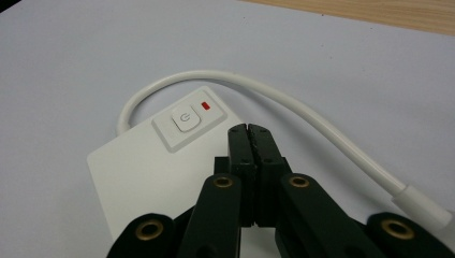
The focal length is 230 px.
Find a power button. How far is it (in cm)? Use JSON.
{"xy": [185, 117], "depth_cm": 13.4}
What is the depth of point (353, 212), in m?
0.120
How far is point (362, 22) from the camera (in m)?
0.200
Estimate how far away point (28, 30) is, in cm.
28.5
